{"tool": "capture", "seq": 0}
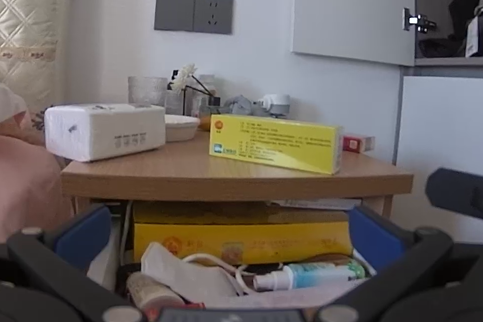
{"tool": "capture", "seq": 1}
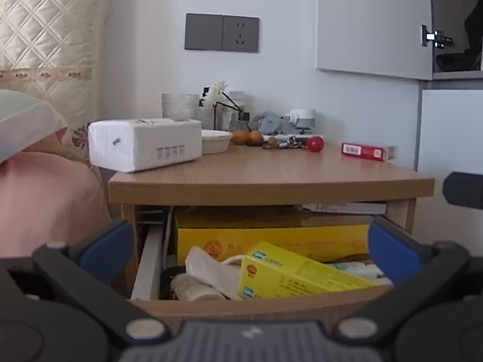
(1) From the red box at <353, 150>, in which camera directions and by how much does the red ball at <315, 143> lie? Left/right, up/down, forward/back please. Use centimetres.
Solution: left: 5.9, up: 1.1, forward: 4.9
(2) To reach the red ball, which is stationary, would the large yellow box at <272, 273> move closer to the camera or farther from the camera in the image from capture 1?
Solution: farther
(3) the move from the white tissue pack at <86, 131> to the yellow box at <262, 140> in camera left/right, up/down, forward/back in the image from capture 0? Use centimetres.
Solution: right: 19.4, down: 1.2, forward: 5.9
